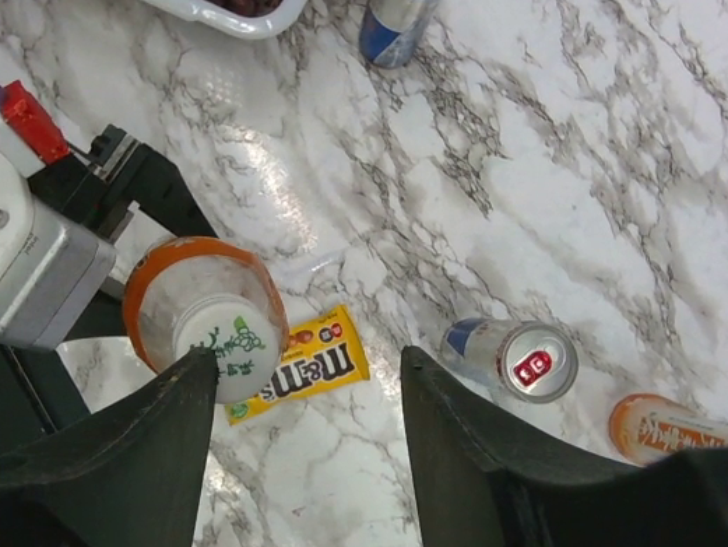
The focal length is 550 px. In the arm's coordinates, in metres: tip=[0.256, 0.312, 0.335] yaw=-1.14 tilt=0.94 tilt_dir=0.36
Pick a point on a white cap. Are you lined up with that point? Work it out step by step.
White cap: pixel (224, 323)
Going straight down, the gripper lands at: (286, 334)
Offset right in the image ≈ -0.025 m
Offset up in the image ≈ 0.009 m
Image right, in the arm's axes = (cos(yaw), sin(yaw)) = (cos(-1.14), sin(-1.14)) = (0.418, -0.909)
Image up, in the arm's axes = (-sin(yaw), cos(yaw)) = (0.909, 0.418)
Move = offset right * image right + offset up * image up = -0.025 * (0.418, -0.909) + 0.009 * (0.909, 0.418) = (-0.002, 0.026) m
Target = tip + move = (0.256, 0.312) + (-0.002, 0.026) = (0.254, 0.338) m
Distance to move = sqrt((-0.002)^2 + 0.026^2) = 0.026 m
Lined up (within 0.02 m)? 0.026 >= 0.02, so no
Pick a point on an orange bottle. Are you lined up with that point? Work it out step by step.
Orange bottle: pixel (650, 425)
Going straight down, the gripper lands at: (286, 334)
Offset right in the image ≈ 0.284 m
Offset up in the image ≈ -0.076 m
Image right, in the arm's axes = (cos(yaw), sin(yaw)) = (cos(-1.14), sin(-1.14)) = (0.418, -0.909)
Image up, in the arm's axes = (-sin(yaw), cos(yaw)) = (0.909, 0.418)
Move = offset right * image right + offset up * image up = 0.284 * (0.418, -0.909) + (-0.076) * (0.909, 0.418) = (0.050, -0.290) m
Target = tip + move = (0.256, 0.312) + (0.050, -0.290) = (0.306, 0.022) m
Distance to move = sqrt(0.050^2 + (-0.290)^2) = 0.294 m
Lined up (within 0.02 m)? 0.294 >= 0.02, so no
